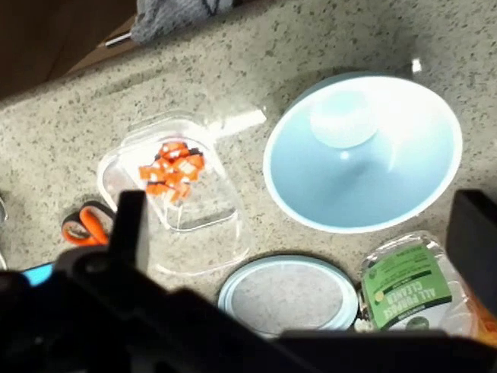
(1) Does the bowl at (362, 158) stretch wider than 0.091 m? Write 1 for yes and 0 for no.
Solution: 1
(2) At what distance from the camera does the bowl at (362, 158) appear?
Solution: about 0.596 m
